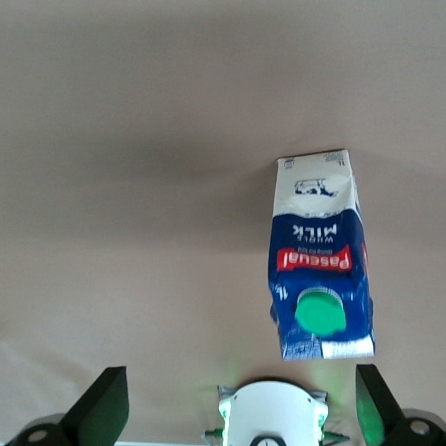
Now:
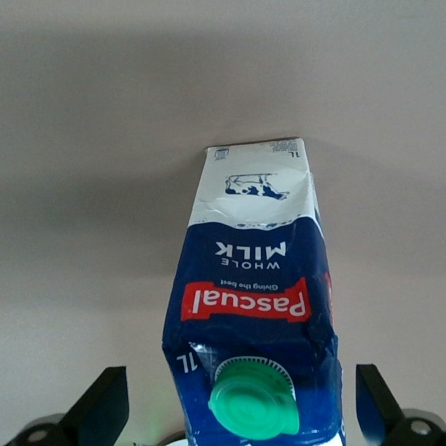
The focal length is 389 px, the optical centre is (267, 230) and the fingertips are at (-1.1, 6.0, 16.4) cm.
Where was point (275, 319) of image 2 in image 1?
[331, 270]
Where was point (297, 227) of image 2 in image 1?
[343, 215]
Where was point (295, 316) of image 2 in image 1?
[343, 268]
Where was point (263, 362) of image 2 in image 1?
[325, 291]
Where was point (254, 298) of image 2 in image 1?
[318, 257]
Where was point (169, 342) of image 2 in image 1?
[274, 282]
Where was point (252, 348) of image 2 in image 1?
[318, 285]
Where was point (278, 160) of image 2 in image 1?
[330, 168]
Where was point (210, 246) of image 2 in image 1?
[289, 228]
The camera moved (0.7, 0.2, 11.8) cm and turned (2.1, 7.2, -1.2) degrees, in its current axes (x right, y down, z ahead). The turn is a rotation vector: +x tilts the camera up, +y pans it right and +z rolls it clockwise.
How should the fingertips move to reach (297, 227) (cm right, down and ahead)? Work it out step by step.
In image 1: (343, 215)
Lens distortion: small
Without the rotation = (343, 215) rotated by (-2.1, -7.2, 1.2) degrees = (293, 230)
Shift in x = 293 − 297 = -4 px, too small to triangulate
Estimated depth ≈ 19.9 cm
Right of the camera = (x − centre x) × depth ÷ focal length = (297 − 267) × 19.9 ÷ 389 = 1.5 cm
Down from the camera = (y − centre y) × depth ÷ focal length = (227 − 230) × 19.9 ÷ 389 = -0.2 cm
From the fingertips = (right, down, depth) − fingertips = (1.5, -0.2, 19.9) − (-1.1, 6.0, 16.4) = (2.6, -6.2, 3.5) cm
If I closed now, would that point be between the fingertips? no
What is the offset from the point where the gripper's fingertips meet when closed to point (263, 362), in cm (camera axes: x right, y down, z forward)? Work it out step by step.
In image 1: (325, 291)
Lens distortion: small
Without the rotation = (325, 291) rotated by (-2.1, -7.2, 1.2) degrees = (274, 306)
Shift in y = 306 − 362 = -56 px
Pixels from centre = 306 − 230 = 76 px
Depth = (focal length × move down − pixels from centre × move ahead) ÷ shift = (389 × 0.2 − 76 × 11.8) ÷ (-56) = (77.8 − 896.8) ÷ (-56) = -819 ÷ (-56) = 14.6 cm
Right of the camera = (x − centre x) × depth ÷ focal length = (263 − 267) × 14.6 ÷ 389 = -0.2 cm
Down from the camera = (y − centre y) × depth ÷ focal length = (362 − 230) × 14.6 ÷ 389 = 5.0 cm
From the fingertips = (right, down, depth) − fingertips = (-0.2, 5.0, 14.6) − (-1.1, 6.0, 16.4) = (0.9, -1.0, -1.8) cm
If I closed now, would that point be between the fingertips? maybe
